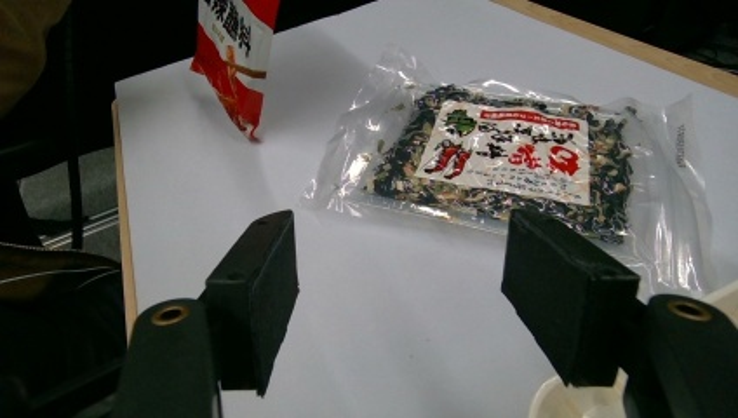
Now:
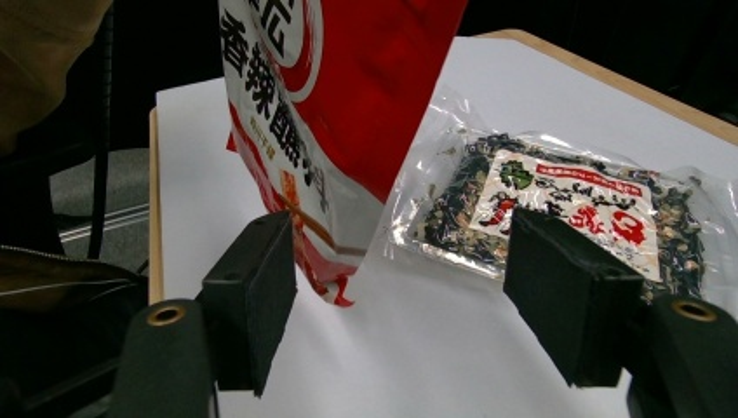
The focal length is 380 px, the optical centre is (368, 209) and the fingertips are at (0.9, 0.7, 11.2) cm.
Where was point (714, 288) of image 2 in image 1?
[638, 205]
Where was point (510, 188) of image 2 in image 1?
[455, 136]
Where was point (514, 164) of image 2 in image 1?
[459, 113]
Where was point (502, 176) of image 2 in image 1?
[447, 125]
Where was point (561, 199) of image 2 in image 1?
[502, 140]
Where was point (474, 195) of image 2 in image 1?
[420, 146]
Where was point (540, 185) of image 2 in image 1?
[483, 129]
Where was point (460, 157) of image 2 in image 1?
[409, 112]
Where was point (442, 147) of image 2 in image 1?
[391, 104]
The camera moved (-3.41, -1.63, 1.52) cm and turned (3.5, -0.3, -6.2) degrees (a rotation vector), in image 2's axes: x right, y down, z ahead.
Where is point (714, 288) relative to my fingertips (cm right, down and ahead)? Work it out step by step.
Match in image 1: (638, 205)
Lens distortion: small
Corrected for the turn = (638, 205) rotated by (-3.5, 0.3, 6.2) degrees = (640, 258)
Disparity in x = 640 − 714 = -74 px
Pixels from centre = 640 − 368 = 272 px
Depth = (focal length × move right − pixels from centre × move ahead) ÷ disparity = (380 × (-3.41) − 272 × 1.52) ÷ (-74) = (-1295.8 − 413.44) ÷ (-74) = -1709.24 ÷ (-74) = 23.1 cm
Right of the camera ≈ 21.2 cm
Down from the camera ≈ 4.9 cm
Offset = (right, down, depth) − fingertips = (21.2, 4.9, 23.1) − (0.9, 0.7, 11.2) = (20.3, 4.2, 11.9) cm
Is that point where the fingertips would close? no
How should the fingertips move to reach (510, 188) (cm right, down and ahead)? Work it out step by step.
Match in image 1: (455, 136)
Lens distortion: small
Corrected for the turn = (455, 136) rotated by (-3.5, 0.3, 6.2) degrees = (462, 170)
Disparity in x = 462 − 510 = -48 px
Pixels from centre = 462 − 368 = 94 px
Depth = (focal length × move right − pixels from centre × move ahead) ÷ disparity = (380 × (-3.41) − 94 × 1.52) ÷ (-48) = (-1295.8 − 142.88) ÷ (-48) = -1438.68 ÷ (-48) = 30.0 cm
Right of the camera = (x − centre x) × depth ÷ focal length = (510 − 368) × 30.0 ÷ 380 = 11.2 cm
Down from the camera = (y − centre y) × depth ÷ focal length = (188 − 209) × 30.0 ÷ 380 = -1.7 cm
Offset = (right, down, depth) − fingertips = (11.2, -1.7, 30.0) − (0.9, 0.7, 11.2) = (10.3, -2.4, 18.8) cm
Is that point where the fingertips would close? no
